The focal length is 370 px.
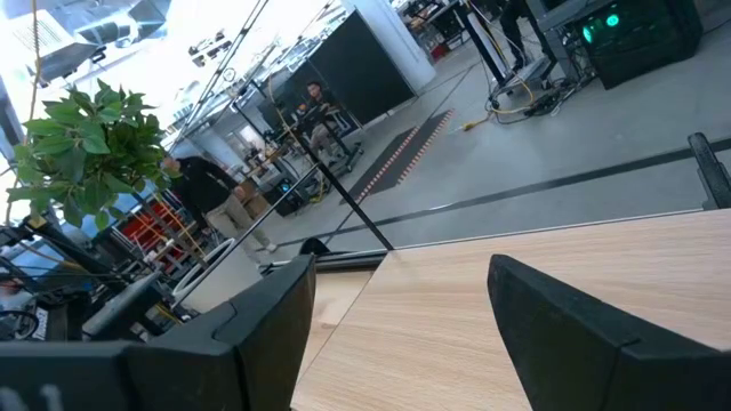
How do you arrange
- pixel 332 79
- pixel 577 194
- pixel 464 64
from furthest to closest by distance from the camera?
1. pixel 464 64
2. pixel 332 79
3. pixel 577 194

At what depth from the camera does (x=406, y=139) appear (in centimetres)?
393.5

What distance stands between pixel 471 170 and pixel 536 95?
0.922m

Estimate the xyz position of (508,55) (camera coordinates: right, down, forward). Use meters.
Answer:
(1.253, -1.365, 3.287)

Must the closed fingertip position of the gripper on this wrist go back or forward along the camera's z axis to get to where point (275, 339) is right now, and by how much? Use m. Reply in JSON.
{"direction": "back", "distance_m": 0.035}

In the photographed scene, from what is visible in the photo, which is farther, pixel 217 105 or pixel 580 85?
pixel 217 105

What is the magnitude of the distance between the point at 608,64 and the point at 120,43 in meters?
3.745

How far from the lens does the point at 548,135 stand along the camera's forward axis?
221.3 centimetres

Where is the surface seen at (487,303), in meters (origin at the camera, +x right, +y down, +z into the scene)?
(0.081, 0.065, 0.254)

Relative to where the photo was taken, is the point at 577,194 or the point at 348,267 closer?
the point at 348,267

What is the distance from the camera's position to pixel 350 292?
0.468 meters

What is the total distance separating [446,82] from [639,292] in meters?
4.927

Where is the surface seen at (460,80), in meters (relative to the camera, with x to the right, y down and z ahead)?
(1.108, -1.533, 4.434)

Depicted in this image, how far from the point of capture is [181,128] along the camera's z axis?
152.03 inches

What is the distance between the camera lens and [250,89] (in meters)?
4.106

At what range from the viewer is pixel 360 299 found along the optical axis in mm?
357

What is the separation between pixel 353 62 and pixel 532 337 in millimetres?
3315

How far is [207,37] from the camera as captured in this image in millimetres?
3841

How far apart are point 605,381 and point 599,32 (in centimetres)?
288.2

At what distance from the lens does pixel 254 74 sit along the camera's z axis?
13.400 feet

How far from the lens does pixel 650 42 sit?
7.021 ft

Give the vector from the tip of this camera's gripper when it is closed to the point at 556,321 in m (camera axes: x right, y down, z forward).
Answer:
(0.027, 0.004, -0.035)

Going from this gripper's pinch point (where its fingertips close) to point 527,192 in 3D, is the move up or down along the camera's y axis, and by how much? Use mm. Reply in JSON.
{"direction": "up", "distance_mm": 99}

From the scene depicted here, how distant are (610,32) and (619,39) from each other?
0.070 metres

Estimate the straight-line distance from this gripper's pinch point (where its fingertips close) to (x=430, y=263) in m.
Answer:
0.231

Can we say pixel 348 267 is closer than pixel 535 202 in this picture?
Yes

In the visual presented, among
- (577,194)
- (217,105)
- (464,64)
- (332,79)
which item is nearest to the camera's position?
(577,194)
